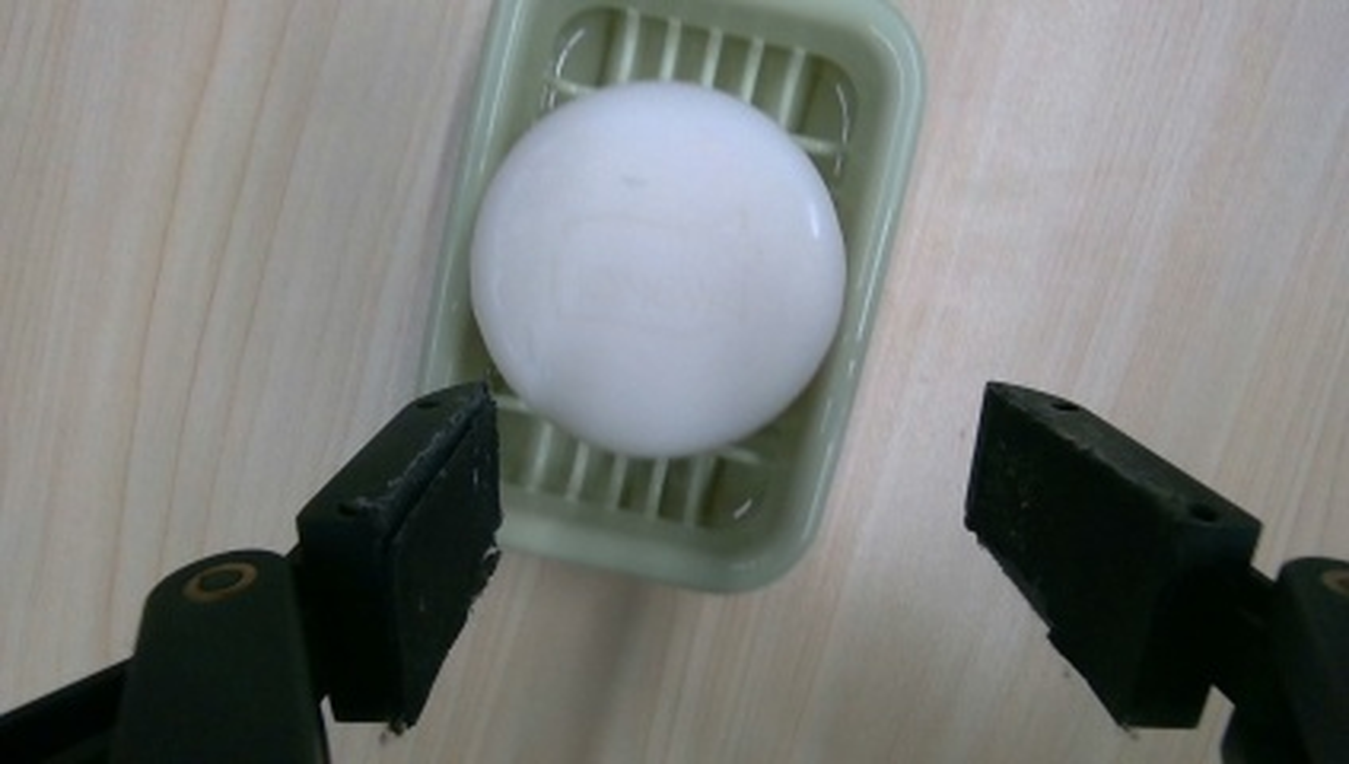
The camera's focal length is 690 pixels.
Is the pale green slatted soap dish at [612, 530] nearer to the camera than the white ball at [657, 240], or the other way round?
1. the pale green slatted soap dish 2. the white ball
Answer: 2.
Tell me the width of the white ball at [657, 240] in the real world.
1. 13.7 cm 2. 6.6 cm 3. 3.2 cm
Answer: 2.
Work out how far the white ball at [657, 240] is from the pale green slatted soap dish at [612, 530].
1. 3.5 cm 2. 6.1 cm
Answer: 2.
